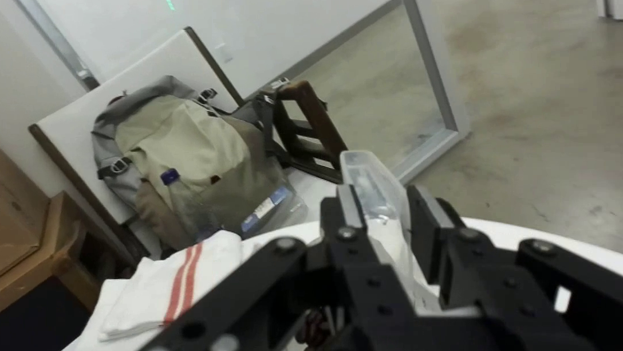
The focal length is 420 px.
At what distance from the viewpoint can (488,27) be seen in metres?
2.555

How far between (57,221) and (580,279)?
111.4 cm

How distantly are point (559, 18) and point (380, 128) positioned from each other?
119.2 cm

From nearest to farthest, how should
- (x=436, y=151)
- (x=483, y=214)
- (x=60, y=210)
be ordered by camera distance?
(x=60, y=210) < (x=483, y=214) < (x=436, y=151)

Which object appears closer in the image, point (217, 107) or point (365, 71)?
point (217, 107)

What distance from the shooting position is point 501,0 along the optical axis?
2.812 m

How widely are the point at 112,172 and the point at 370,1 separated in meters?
1.698

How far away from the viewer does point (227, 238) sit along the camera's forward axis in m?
0.529

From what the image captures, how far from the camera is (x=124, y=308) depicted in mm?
467

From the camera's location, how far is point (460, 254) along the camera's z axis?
0.393 ft

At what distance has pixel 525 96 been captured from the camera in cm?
187.8

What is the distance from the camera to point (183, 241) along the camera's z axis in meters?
0.899

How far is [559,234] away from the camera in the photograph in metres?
1.261

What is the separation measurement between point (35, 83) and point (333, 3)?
139.4 centimetres

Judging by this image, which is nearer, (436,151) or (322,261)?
(322,261)

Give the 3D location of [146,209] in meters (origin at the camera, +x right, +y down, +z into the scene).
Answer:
(-0.352, 0.072, 0.893)

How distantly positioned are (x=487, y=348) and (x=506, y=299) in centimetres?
1.3

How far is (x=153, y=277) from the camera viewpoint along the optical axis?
0.503 meters

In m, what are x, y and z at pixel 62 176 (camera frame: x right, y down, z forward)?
(-0.750, 0.002, 1.249)

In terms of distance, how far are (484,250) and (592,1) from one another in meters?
2.786

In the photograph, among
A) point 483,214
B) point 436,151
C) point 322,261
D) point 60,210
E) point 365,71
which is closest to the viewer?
point 322,261

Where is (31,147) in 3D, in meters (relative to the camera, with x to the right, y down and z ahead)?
(-0.817, -0.081, 1.211)
